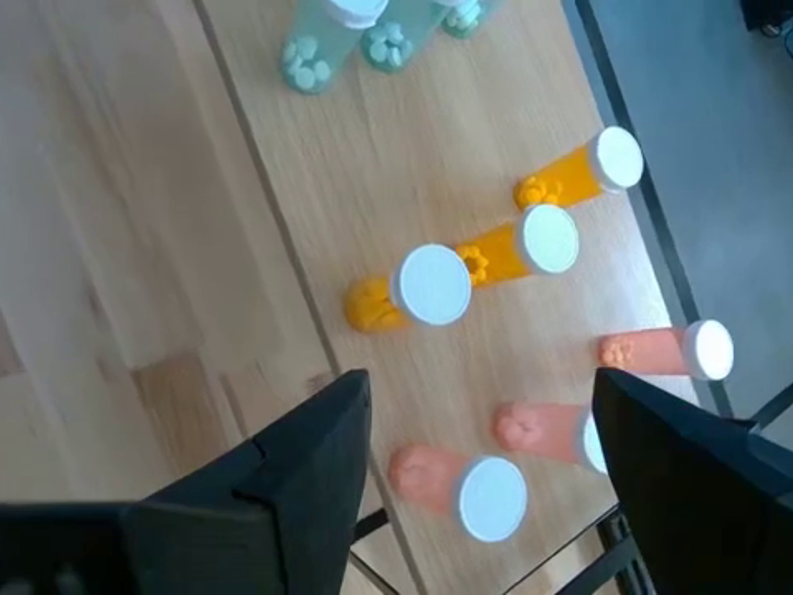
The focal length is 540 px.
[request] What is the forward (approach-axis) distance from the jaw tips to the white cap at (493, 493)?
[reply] 4.4 cm
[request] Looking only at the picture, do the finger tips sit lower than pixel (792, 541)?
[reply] No
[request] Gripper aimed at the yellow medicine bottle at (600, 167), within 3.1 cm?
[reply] No
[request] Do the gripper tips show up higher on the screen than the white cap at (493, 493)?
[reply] Yes
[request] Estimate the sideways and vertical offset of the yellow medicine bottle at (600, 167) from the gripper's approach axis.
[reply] Right by 5.8 cm, up by 2.7 cm
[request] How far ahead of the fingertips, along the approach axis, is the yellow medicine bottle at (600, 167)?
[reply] 14.0 cm
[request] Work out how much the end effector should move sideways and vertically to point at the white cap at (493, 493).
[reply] Right by 0.6 cm, down by 6.4 cm
